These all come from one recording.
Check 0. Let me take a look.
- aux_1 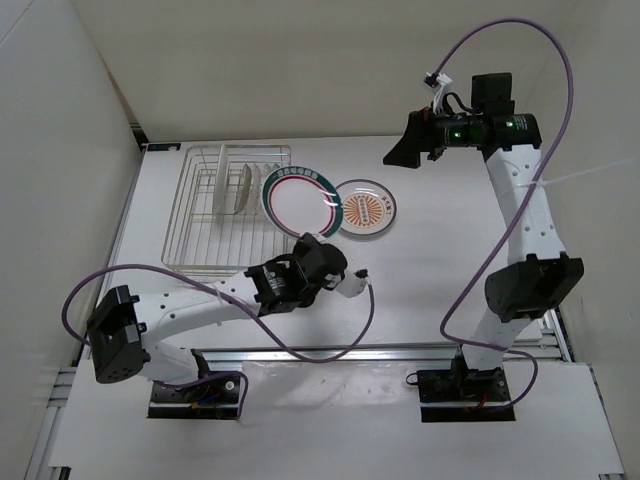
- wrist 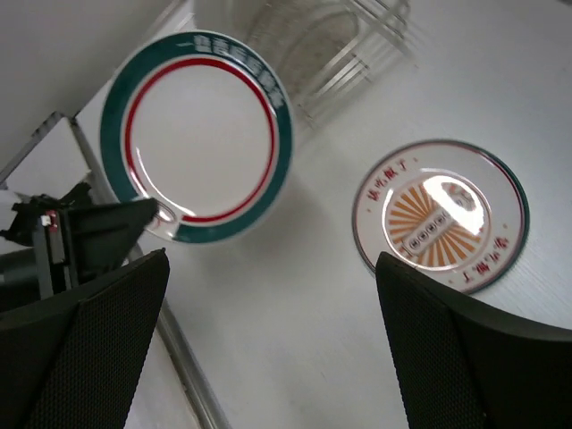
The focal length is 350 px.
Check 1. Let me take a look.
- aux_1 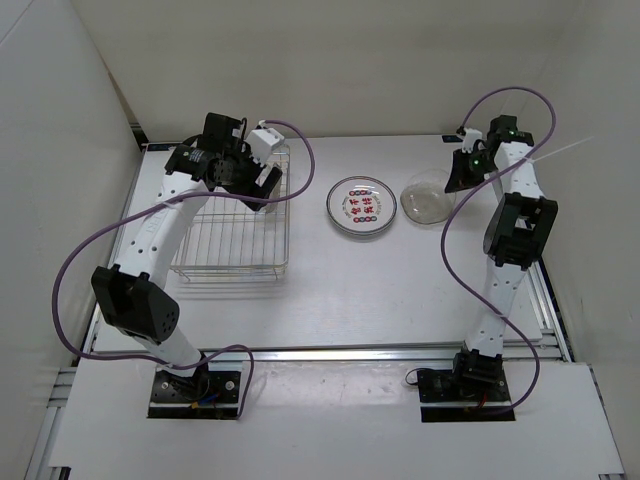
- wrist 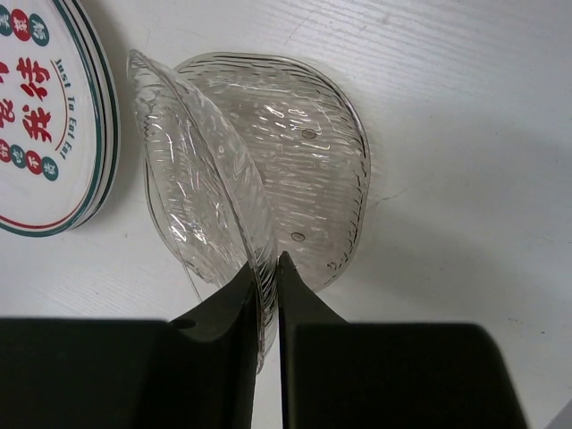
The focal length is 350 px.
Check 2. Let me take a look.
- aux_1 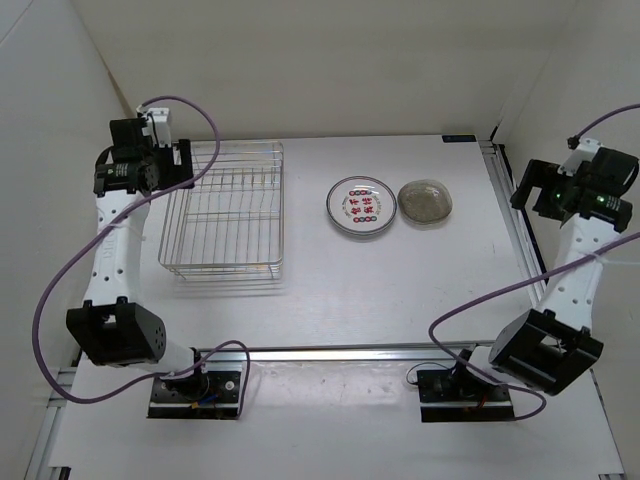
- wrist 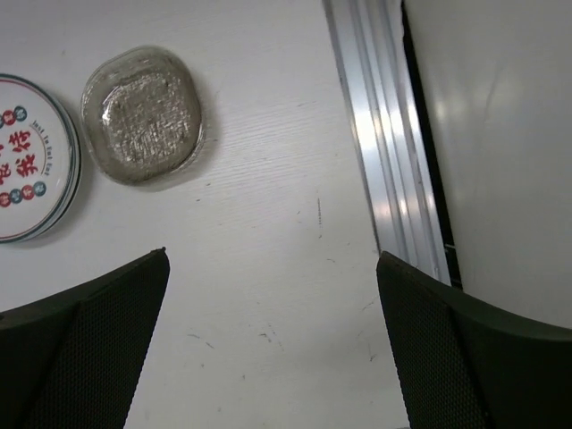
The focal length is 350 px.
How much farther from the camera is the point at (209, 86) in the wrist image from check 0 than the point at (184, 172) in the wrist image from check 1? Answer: 15.1 cm
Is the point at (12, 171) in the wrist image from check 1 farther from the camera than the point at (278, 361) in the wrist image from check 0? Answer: No
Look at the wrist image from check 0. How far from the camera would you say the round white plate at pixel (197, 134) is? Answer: 34.6 cm
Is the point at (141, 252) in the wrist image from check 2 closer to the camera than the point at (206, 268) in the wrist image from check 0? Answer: Yes
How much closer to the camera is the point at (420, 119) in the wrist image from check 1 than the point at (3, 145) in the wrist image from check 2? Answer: 24.5 cm
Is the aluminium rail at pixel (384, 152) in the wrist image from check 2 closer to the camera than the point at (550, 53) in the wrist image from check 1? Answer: No
